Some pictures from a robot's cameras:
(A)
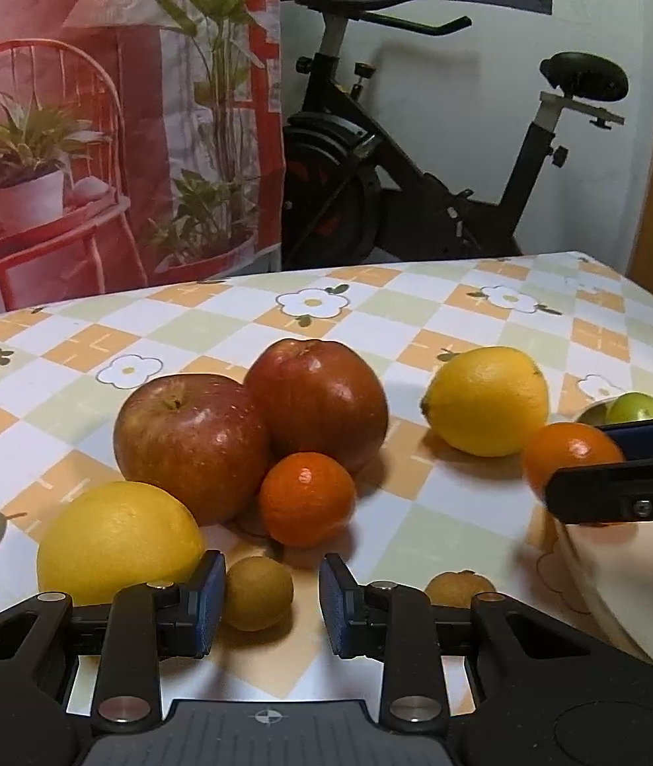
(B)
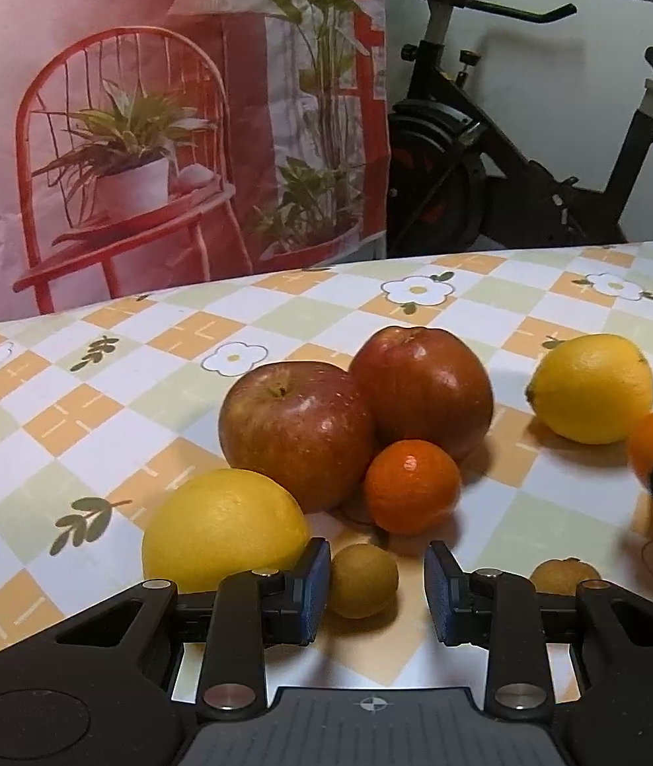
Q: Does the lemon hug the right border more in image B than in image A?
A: Yes.
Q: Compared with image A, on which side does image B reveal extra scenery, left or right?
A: Left.
